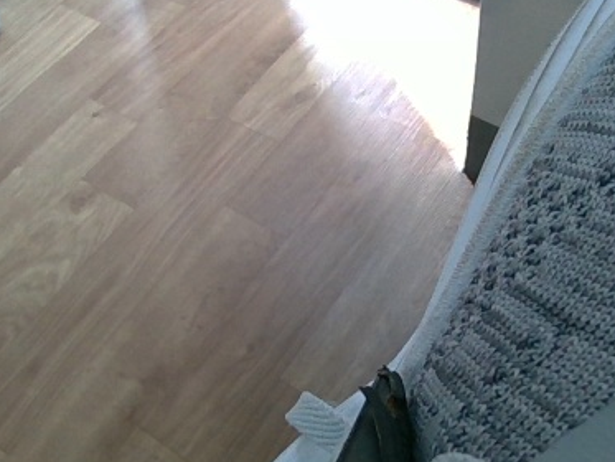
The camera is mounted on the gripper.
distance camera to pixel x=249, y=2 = 113.1 centimeters
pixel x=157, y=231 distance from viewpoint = 90.1 centimeters
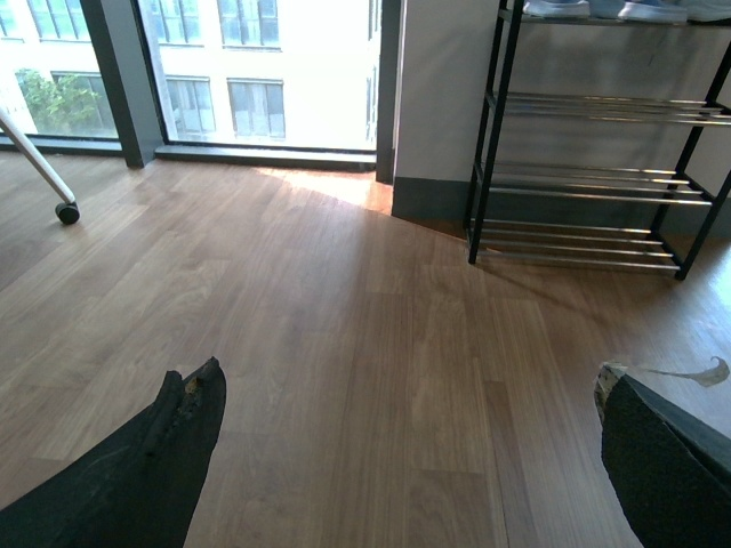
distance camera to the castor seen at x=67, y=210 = 122.6 centimeters
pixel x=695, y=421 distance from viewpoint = 7.9 centimeters
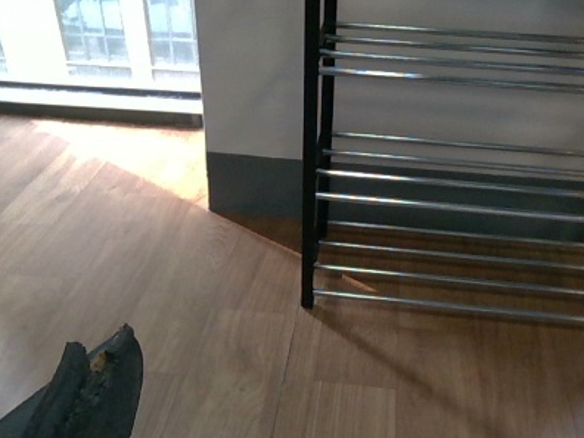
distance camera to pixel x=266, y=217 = 105.0 centimeters
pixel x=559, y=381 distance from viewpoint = 72.5 centimeters
